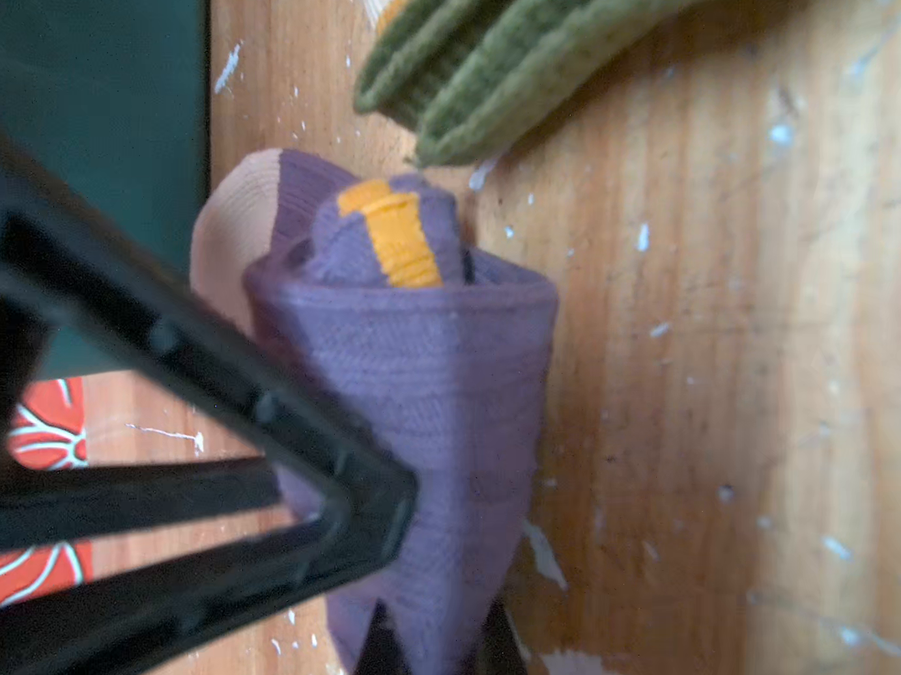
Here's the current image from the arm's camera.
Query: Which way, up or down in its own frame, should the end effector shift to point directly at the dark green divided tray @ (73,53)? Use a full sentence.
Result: For pointing at the dark green divided tray @ (73,53), the required vertical shift in gripper coordinates is up.
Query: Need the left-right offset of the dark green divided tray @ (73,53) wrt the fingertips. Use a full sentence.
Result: I need to move sideways to line up with the dark green divided tray, and the move is 13.3cm to the left.
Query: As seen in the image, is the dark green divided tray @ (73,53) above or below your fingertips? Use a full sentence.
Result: In the image, the dark green divided tray @ (73,53) is above the fingertips.
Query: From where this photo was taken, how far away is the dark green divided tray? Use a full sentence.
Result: From the viewpoint of this photo, the dark green divided tray is 16.3cm away.
